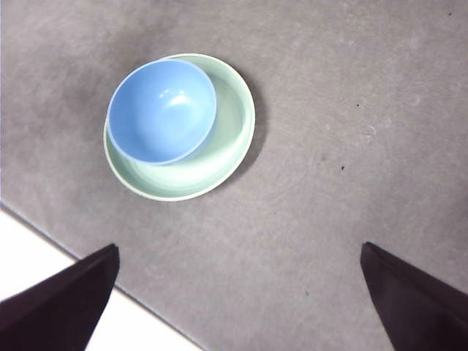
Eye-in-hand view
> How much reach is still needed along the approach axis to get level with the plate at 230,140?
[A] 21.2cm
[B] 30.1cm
B
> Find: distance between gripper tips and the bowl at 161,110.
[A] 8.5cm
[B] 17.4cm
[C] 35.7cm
C
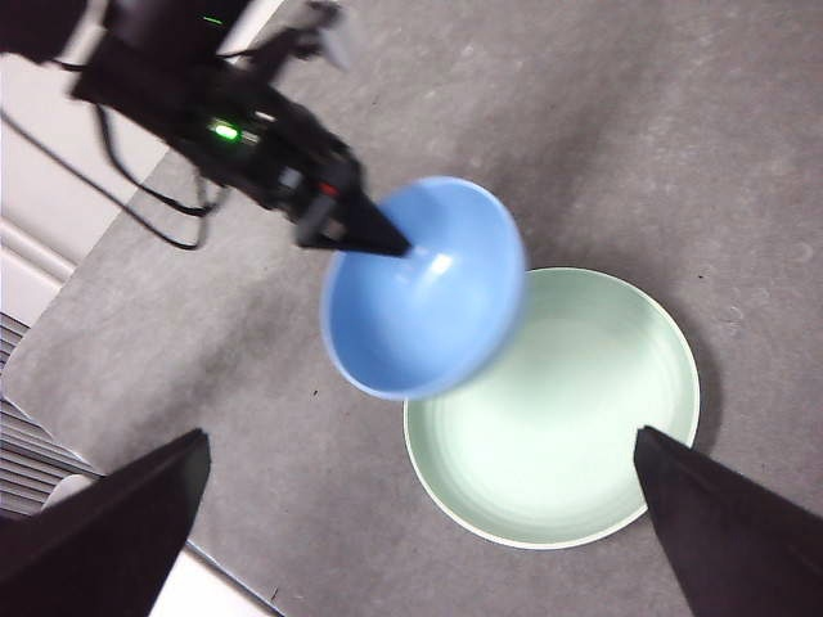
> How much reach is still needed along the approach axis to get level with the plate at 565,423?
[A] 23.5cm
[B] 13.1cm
A
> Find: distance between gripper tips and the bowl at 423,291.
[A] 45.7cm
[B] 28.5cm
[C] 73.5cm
B
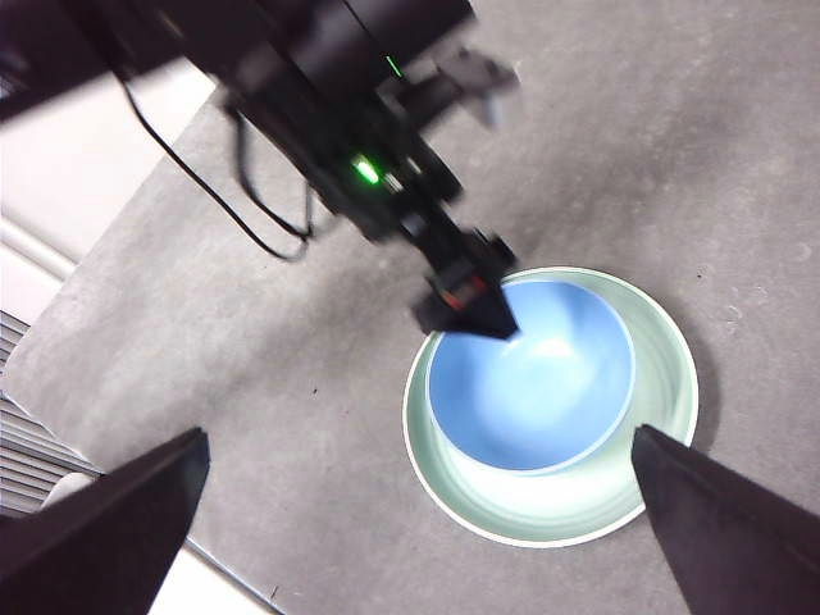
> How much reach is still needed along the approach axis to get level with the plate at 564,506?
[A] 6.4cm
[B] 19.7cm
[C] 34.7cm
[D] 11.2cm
B
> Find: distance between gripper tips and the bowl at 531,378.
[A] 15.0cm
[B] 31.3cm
B
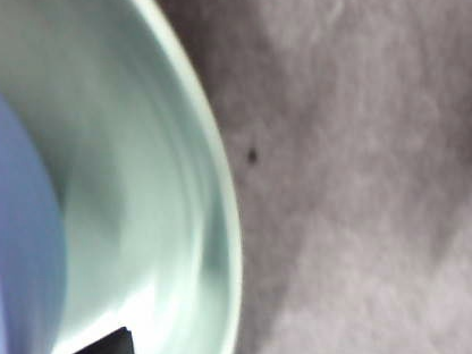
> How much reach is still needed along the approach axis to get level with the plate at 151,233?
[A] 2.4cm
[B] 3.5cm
B
